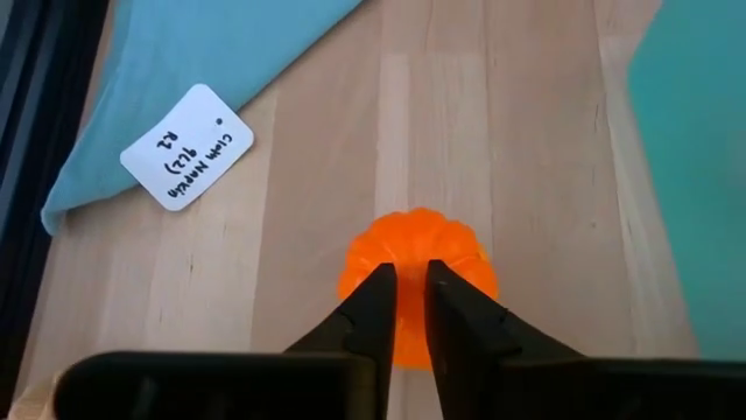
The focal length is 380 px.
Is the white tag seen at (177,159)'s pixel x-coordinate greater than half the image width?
No

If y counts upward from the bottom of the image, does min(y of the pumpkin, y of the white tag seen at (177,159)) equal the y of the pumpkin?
Yes

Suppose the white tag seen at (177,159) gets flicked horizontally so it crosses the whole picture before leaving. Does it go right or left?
Right

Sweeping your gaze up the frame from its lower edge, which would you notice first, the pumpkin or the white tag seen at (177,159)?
The pumpkin

